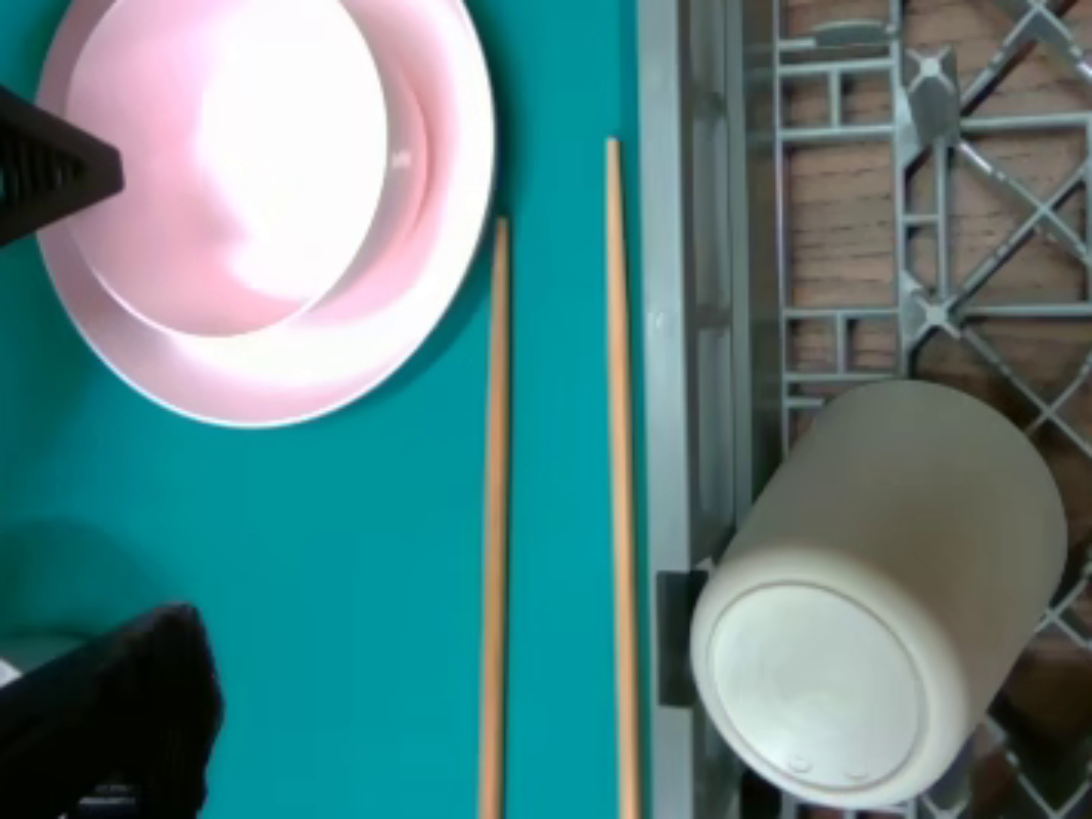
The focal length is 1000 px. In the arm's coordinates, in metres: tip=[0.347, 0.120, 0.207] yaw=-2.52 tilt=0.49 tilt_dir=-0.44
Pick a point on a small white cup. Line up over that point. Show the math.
Small white cup: pixel (878, 593)
Spot straight below the gripper: (833, 449)
Error right in the image ≈ 0.013 m
Error up in the image ≈ -0.019 m
Image right, in the arm's axes = (cos(yaw), sin(yaw)) = (cos(-2.52), sin(-2.52)) = (-0.813, -0.582)
Image up, in the arm's axes = (-sin(yaw), cos(yaw)) = (0.582, -0.813)
Move = error right * image right + error up * image up = 0.013 * (-0.813, -0.582) + (-0.019) * (0.582, -0.813) = (-0.022, 0.008) m
Target = tip + move = (0.347, 0.120) + (-0.022, 0.008) = (0.325, 0.128) m
Length of the move = sqrt((-0.022)^2 + 0.008^2) = 0.023 m
Lined up before moving (within 0.02 m)? 0.023 >= 0.02, so no
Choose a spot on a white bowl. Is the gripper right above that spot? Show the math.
White bowl: pixel (253, 136)
Spot straight below the gripper: (833, 449)
Error right in the image ≈ -0.212 m
Error up in the image ≈ 0.088 m
Image right, in the arm's axes = (cos(yaw), sin(yaw)) = (cos(-2.52), sin(-2.52)) = (-0.813, -0.582)
Image up, in the arm's axes = (-sin(yaw), cos(yaw)) = (0.582, -0.813)
Move = error right * image right + error up * image up = -0.212 * (-0.813, -0.582) + 0.088 * (0.582, -0.813) = (0.224, 0.052) m
Target = tip + move = (0.347, 0.120) + (0.224, 0.052) = (0.571, 0.172) m
Length of the move = sqrt(0.224^2 + 0.052^2) = 0.230 m
Lined up (within 0.02 m)? 0.230 >= 0.02, so no
